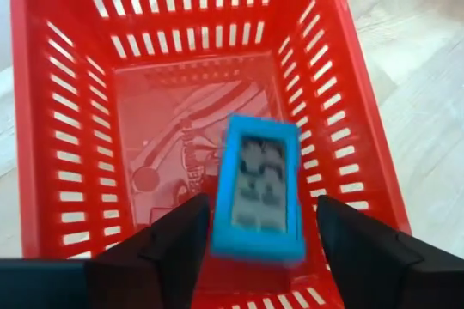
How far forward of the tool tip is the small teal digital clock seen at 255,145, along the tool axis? 1.9 centimeters.
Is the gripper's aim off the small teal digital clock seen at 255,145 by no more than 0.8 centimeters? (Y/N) N.
